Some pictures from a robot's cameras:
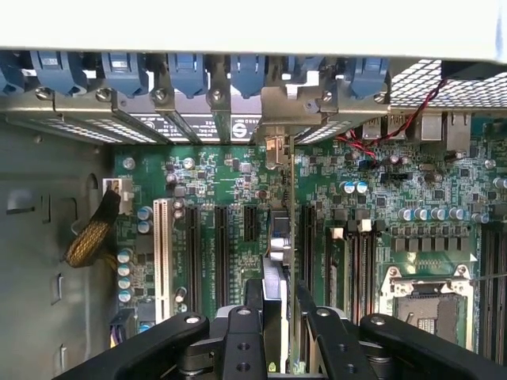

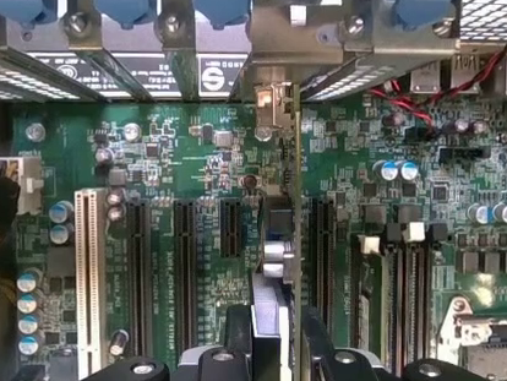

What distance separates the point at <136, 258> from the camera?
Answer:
8 in
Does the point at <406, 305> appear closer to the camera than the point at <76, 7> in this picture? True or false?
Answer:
false
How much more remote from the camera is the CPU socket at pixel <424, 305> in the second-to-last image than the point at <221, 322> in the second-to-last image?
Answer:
5 in
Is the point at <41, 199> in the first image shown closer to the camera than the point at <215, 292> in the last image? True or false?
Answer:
true
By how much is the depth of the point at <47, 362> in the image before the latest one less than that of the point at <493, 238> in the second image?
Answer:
3 in
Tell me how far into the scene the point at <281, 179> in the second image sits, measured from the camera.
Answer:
9 in
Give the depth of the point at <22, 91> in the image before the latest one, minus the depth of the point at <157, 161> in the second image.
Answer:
-4 in
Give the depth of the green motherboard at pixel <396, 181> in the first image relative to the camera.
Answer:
9 in
